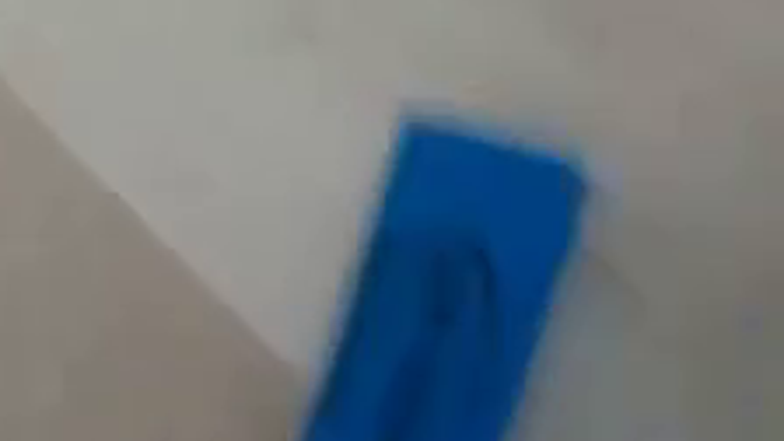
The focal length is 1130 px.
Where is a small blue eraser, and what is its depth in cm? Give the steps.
Location: (470, 236)
Edge pixels: (342, 332), (519, 389)
Apparent size = √((519 − 342)² + (389 − 332)²) = 186 px
True size ≈ 1.9 cm
Depth = focal length × true size / apparent size = 1130 × 1.9 / 186 = 11.5 cm
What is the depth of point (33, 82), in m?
0.14
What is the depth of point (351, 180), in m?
0.12
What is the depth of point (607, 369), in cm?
11.7
